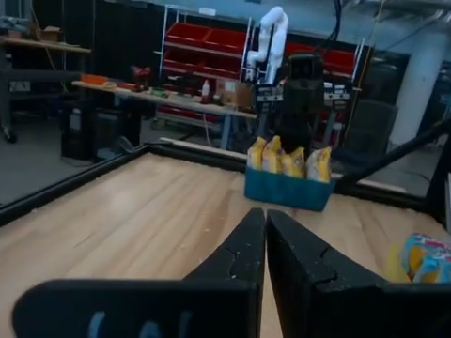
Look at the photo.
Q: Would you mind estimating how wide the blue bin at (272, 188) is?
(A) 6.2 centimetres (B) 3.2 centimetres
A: A
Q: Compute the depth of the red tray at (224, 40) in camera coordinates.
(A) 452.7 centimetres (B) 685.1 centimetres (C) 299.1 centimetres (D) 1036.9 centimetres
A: A
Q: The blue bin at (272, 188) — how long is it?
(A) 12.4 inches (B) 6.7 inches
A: B
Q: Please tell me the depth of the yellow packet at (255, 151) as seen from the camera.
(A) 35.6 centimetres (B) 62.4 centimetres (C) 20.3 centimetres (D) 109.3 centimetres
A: B
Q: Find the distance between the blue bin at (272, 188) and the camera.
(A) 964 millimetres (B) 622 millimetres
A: B
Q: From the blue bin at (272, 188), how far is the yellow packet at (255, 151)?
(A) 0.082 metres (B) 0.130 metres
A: A
